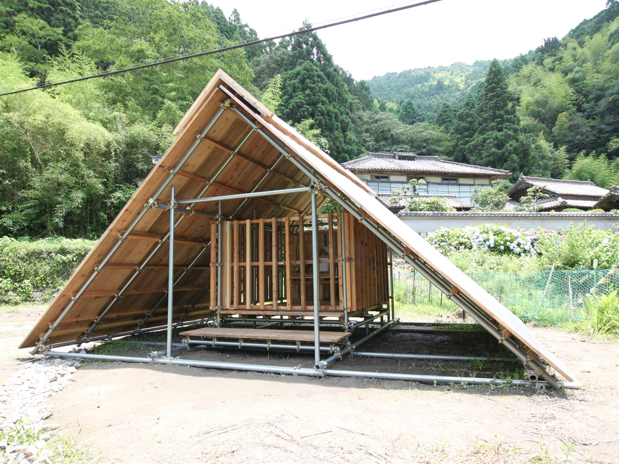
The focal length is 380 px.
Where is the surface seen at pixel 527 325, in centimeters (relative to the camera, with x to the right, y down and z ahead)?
(491, 210, 859)

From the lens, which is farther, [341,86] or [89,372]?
[341,86]

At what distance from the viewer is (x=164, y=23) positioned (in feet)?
88.3

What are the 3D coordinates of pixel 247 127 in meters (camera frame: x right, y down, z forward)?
(-0.98, -1.65, 6.05)

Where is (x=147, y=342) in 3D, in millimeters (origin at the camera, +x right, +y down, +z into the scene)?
(-2946, 2015, 6969)

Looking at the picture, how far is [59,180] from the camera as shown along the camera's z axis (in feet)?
54.6

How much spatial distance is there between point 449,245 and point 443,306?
15.1 feet

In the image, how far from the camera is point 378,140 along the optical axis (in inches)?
1837

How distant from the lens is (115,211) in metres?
18.9

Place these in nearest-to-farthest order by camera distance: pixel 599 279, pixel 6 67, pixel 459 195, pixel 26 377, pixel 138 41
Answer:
1. pixel 26 377
2. pixel 599 279
3. pixel 6 67
4. pixel 138 41
5. pixel 459 195

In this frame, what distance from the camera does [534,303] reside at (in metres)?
8.91

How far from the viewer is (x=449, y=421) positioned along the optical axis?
3.26 m

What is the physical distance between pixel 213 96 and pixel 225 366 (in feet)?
12.0

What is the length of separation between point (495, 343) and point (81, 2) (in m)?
37.7

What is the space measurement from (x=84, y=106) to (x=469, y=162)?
37.6m

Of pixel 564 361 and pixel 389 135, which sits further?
pixel 389 135

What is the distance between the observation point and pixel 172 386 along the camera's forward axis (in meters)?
4.65

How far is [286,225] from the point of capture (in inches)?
252

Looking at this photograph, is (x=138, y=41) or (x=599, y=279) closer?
(x=599, y=279)

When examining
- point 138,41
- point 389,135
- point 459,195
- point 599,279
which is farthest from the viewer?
point 389,135

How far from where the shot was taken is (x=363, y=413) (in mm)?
3533

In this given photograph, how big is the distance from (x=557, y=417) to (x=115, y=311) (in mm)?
6725

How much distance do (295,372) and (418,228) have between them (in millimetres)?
17648
